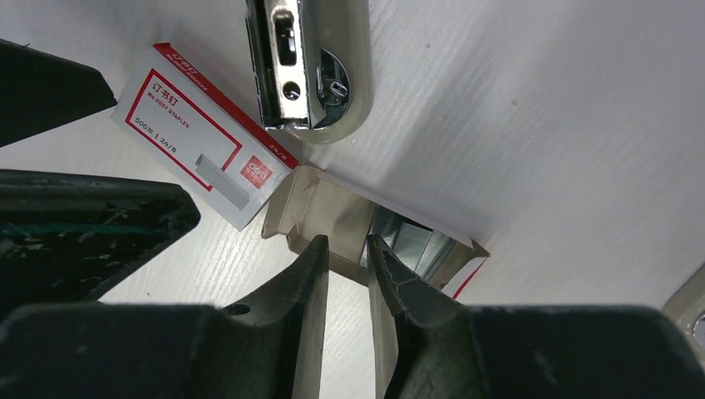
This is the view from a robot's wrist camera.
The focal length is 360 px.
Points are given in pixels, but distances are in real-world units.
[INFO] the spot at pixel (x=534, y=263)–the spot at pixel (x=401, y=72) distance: 92 mm.
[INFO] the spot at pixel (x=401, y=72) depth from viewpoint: 123 mm.
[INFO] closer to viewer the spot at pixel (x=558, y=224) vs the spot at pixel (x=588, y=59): The spot at pixel (x=588, y=59).
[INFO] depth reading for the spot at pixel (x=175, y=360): 31 mm.
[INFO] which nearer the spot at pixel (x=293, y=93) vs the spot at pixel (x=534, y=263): The spot at pixel (x=293, y=93).
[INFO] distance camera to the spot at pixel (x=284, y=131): 141 mm.
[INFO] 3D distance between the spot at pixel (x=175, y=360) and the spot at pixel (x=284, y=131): 117 mm.
